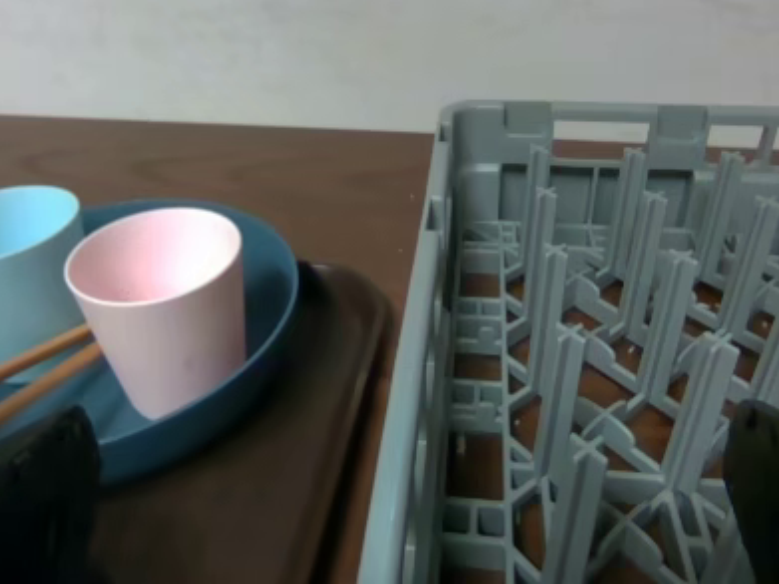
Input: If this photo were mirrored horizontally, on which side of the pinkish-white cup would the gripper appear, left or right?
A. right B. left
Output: B. left
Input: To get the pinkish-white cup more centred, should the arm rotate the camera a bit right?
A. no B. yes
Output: A. no
